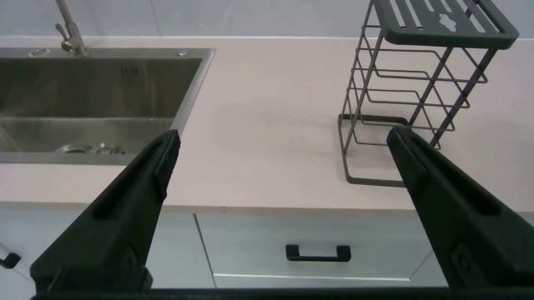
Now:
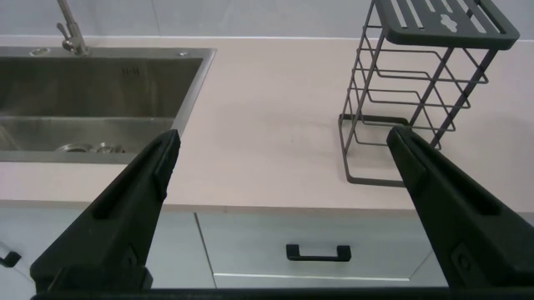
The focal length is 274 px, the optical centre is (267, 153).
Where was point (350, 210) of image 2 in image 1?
[350, 210]
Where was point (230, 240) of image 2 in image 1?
[230, 240]
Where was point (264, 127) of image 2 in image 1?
[264, 127]
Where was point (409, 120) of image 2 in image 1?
[408, 120]
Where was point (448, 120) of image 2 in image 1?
[447, 120]
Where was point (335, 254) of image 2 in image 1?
[334, 254]
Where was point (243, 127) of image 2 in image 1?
[242, 128]
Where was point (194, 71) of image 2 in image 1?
[194, 71]
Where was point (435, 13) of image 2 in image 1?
[433, 13]
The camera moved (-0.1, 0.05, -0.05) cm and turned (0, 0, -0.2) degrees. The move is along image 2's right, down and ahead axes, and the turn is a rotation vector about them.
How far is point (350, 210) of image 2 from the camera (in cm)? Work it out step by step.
Same point in image 1: (350, 210)
Lens distortion: small
Without the rotation = (350, 210) rotated by (0, 0, 0.2) degrees = (350, 210)
Shift in x = 350 - 350 = 0 px, too small to triangulate
Estimated depth ~ 34.9 cm
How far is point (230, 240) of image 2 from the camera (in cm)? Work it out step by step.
Same point in image 1: (230, 240)
Lens distortion: small
Without the rotation = (230, 240) rotated by (0, 0, 0.2) degrees = (230, 240)
Shift in x = 230 - 230 = 0 px, too small to triangulate
Estimated depth ~ 43.2 cm
